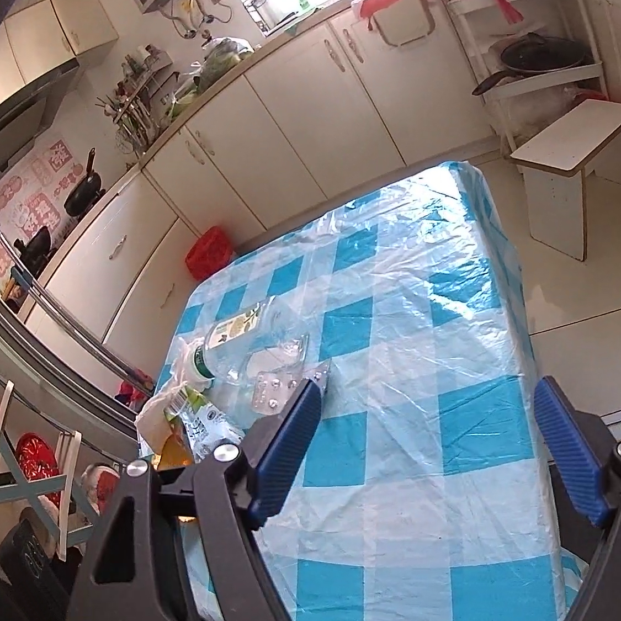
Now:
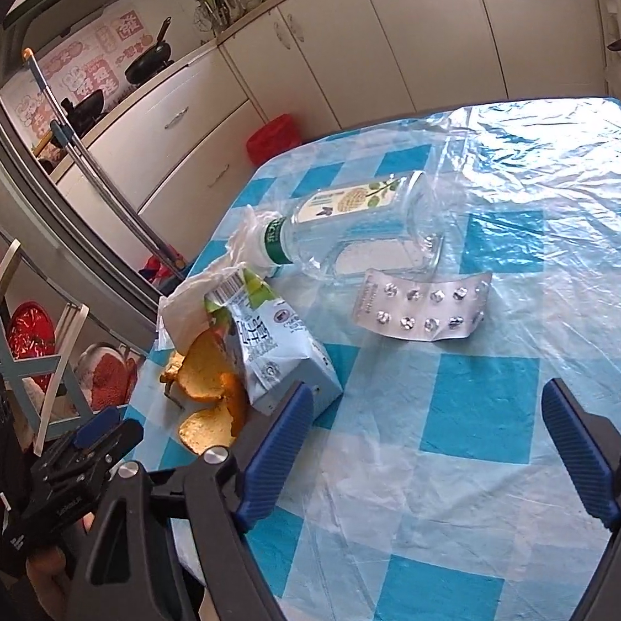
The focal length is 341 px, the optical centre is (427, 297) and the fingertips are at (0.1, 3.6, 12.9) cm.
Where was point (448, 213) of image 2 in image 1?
[312, 315]
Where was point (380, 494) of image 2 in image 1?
[285, 520]
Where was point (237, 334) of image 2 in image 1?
[186, 432]
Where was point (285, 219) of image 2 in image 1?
[204, 346]
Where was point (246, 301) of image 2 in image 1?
[190, 409]
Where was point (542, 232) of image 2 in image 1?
[371, 314]
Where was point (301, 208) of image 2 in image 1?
[211, 336]
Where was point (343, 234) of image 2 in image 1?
[245, 349]
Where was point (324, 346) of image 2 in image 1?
[242, 430]
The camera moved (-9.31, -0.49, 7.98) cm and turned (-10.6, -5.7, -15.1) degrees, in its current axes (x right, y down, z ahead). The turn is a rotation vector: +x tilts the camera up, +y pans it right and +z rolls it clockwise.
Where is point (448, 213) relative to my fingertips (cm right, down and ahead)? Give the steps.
Same point in image 1: (312, 315)
Lens distortion: too large to triangulate
Depth ≈ 25.7 cm
Right of the camera ≈ 1.6 cm
Down from the camera ≈ -6.5 cm
Offset = (right, down, depth) - fingertips = (1.6, -6.5, 25.7) - (0.1, 3.6, 12.9) = (1.5, -10.1, 12.8) cm
Between the fingers? no
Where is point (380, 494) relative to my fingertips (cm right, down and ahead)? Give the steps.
Same point in image 1: (285, 520)
Lens distortion: too large to triangulate
Depth ≈ 15.0 cm
Right of the camera ≈ -2.4 cm
Down from the camera ≈ 10.0 cm
Offset = (right, down, depth) - fingertips = (-2.4, 10.0, 15.0) - (0.1, 3.6, 12.9) = (-2.5, 6.4, 2.1) cm
Between the fingers? no
